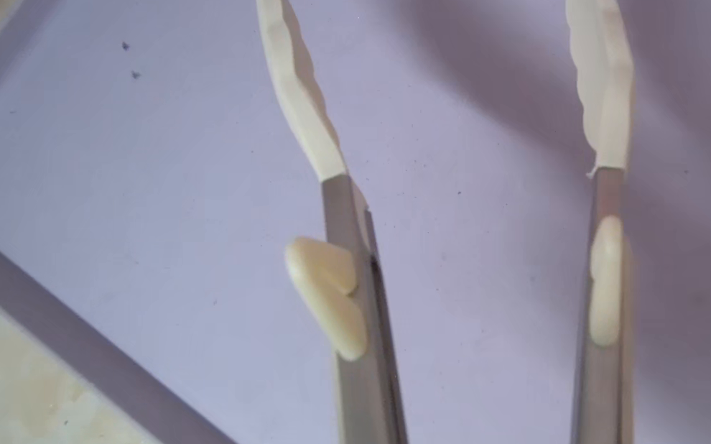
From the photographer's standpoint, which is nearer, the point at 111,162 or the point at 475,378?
the point at 475,378

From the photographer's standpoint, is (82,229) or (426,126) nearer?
(426,126)

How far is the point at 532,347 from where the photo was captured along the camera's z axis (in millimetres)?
172

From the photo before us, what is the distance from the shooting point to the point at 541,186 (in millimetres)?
181

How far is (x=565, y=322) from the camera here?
16.9cm

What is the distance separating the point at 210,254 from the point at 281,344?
0.047m

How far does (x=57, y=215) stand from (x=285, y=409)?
130 mm

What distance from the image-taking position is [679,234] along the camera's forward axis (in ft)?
0.525

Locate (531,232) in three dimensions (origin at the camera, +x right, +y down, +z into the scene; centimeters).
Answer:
(6.9, 0.4, 17.9)

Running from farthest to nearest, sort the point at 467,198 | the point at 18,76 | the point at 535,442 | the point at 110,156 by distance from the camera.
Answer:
1. the point at 18,76
2. the point at 110,156
3. the point at 467,198
4. the point at 535,442

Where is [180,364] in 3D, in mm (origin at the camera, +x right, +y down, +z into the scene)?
(-66, 54, 218)

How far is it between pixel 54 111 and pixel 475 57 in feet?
0.624

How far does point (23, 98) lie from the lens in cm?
26.7

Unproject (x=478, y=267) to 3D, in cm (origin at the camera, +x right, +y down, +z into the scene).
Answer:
(4.9, 1.7, 18.4)

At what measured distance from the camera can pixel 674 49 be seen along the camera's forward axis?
173mm

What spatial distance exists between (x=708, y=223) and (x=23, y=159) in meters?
0.293

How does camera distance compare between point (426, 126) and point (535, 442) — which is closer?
point (535, 442)

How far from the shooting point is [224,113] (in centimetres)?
23.2

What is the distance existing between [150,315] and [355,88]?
4.77 inches

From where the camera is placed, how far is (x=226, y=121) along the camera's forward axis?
9.11 inches

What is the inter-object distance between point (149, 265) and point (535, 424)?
0.169 m

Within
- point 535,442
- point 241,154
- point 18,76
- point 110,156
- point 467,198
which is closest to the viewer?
point 535,442

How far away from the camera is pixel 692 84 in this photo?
0.168 metres
